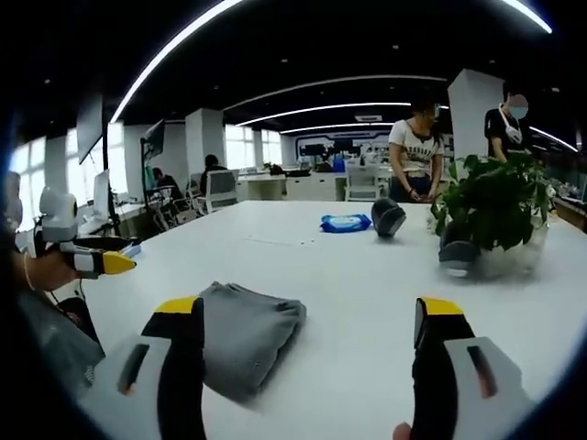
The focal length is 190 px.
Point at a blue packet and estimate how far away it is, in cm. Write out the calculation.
Location: (358, 222)
Edges: (321, 224), (370, 222)
Apparent span = √((370 - 321)² + (224 - 222)²) = 49 px
True span ≈ 17.7 cm
Distance = focal length · true span / apparent span = 190 · 17.7 / 49 = 68.6 cm
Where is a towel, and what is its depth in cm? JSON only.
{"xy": [249, 325], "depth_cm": 23.8}
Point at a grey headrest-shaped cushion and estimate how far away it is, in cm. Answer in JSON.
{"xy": [388, 215], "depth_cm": 53.0}
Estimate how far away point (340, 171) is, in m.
3.587
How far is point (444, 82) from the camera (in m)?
2.560
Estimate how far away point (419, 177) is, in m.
1.105
